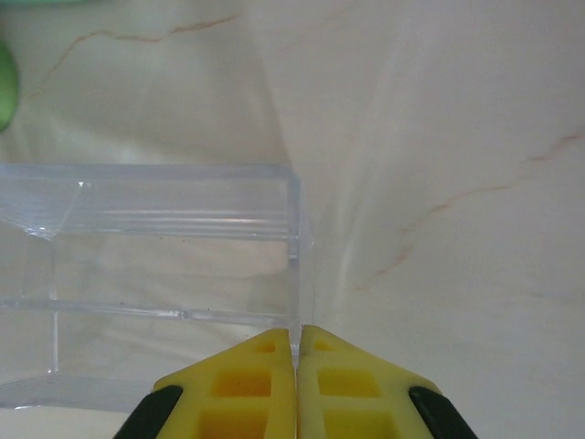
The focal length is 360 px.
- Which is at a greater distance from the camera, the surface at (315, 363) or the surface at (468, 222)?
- The surface at (468, 222).
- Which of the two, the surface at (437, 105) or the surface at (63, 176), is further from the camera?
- The surface at (63, 176).
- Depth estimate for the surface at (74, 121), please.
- 15.3 cm.
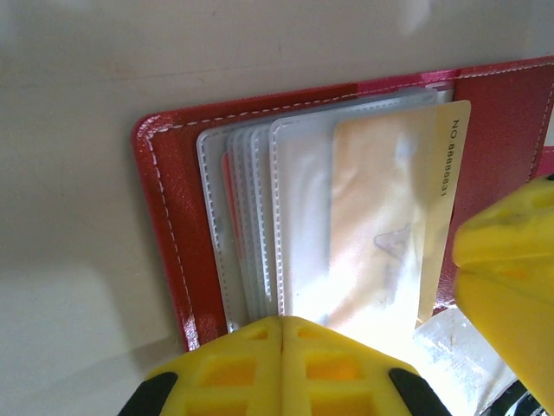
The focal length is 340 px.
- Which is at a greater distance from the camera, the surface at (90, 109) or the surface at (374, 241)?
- The surface at (374, 241).
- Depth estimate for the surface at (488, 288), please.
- 8.4 cm.
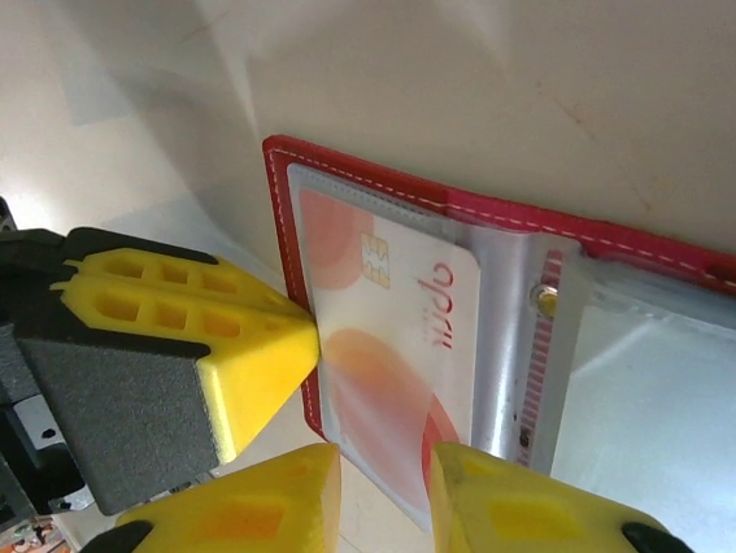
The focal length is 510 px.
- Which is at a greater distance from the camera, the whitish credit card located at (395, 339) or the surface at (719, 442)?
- The whitish credit card located at (395, 339).
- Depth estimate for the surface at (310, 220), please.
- 12.3 cm.
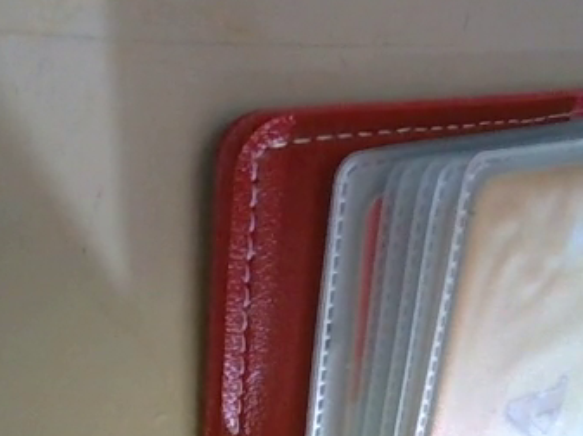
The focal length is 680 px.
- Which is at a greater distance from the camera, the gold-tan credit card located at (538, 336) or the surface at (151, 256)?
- The gold-tan credit card located at (538, 336).
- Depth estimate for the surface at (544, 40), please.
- 9.9 cm.
